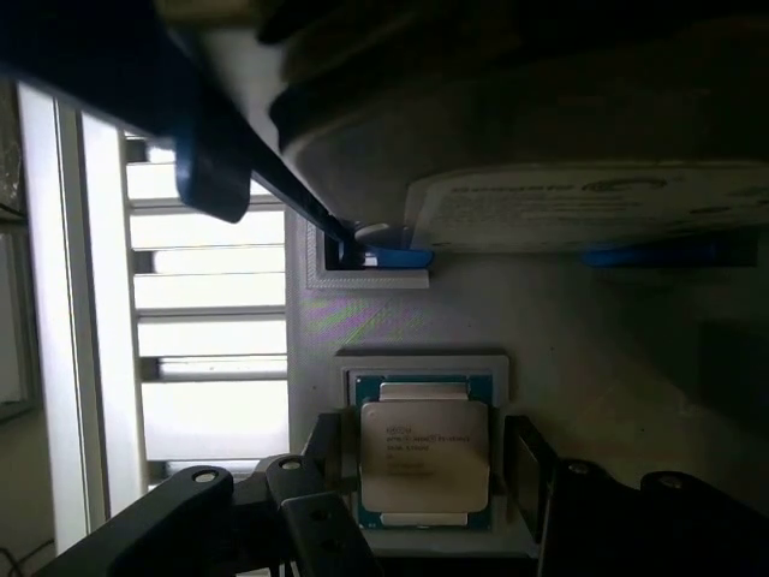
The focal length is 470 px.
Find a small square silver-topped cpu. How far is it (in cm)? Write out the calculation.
Pixel: (423, 447)
Opposite edges: (360, 460), (487, 457)
Apparent size = sqrt((487 - 360)^2 + (460 - 457)^2) = 127 px
Physical size: about 4.1 cm
Distance = focal length * physical size / apparent size = 470 * 4.1 / 127 = 15.2 cm
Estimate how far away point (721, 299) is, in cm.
16.0
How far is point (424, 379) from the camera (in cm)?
15.7
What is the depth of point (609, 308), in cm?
16.2
